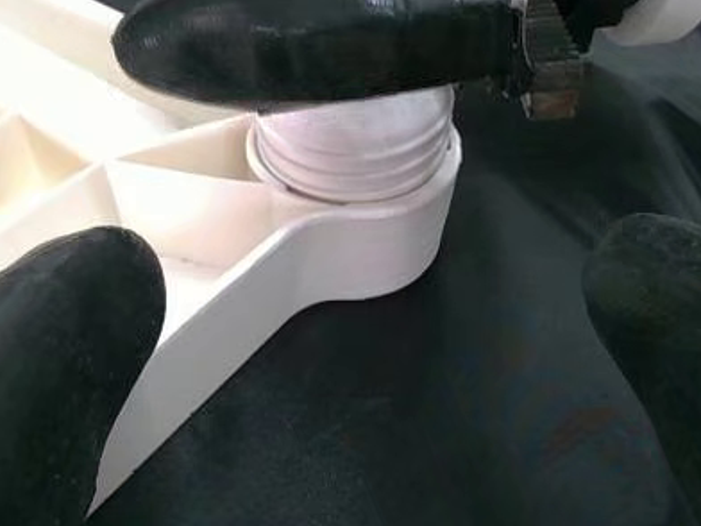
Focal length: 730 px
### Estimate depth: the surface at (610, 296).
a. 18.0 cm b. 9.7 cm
b. 9.7 cm

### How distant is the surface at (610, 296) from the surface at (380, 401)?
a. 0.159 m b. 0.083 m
b. 0.083 m

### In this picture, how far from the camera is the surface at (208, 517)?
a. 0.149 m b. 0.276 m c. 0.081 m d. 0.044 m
a. 0.149 m

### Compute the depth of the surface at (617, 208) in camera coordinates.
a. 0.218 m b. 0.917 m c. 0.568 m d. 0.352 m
a. 0.218 m

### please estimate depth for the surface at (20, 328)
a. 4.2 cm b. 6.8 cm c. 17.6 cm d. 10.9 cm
b. 6.8 cm

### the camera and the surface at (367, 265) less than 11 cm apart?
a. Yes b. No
b. No

